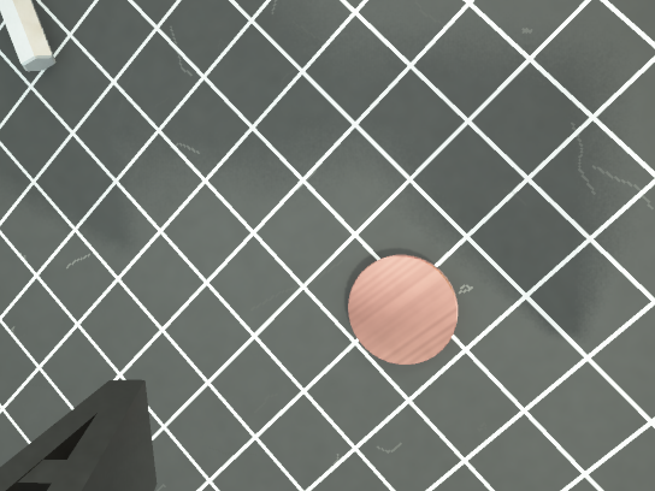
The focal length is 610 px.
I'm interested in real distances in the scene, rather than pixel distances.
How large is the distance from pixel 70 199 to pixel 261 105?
0.164 feet

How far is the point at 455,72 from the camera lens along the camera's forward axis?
112mm

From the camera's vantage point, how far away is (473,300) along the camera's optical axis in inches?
4.53

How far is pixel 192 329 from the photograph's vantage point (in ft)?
0.433

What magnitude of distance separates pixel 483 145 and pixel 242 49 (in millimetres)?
52

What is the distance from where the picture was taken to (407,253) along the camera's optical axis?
0.118 meters

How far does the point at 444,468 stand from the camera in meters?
0.119

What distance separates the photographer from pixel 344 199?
120 mm

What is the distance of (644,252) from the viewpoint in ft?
0.348

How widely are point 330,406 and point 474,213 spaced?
4.8 centimetres

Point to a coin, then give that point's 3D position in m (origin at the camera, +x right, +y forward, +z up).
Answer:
(402,309), at (0.014, 0.117, -0.012)

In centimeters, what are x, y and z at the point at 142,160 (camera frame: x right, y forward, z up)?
(-4.0, 13.2, 1.8)

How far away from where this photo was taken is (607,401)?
0.361 ft

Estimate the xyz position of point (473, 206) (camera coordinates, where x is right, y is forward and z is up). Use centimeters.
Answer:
(2.7, 11.3, 0.7)

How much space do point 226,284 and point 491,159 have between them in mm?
59
